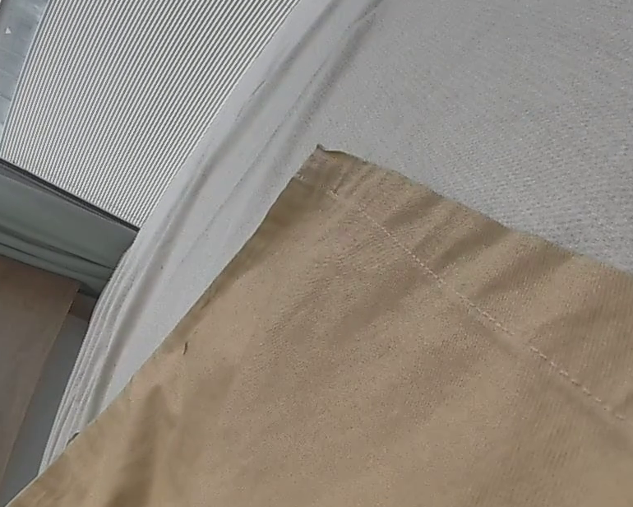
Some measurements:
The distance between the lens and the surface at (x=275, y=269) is 204 millimeters.
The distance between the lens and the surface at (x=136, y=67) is 1000 millimeters.
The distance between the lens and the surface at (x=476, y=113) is 143 millimeters.
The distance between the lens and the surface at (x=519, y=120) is 123 millimeters.
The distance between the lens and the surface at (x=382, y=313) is 123 millimeters.
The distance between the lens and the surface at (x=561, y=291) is 82 millimeters.
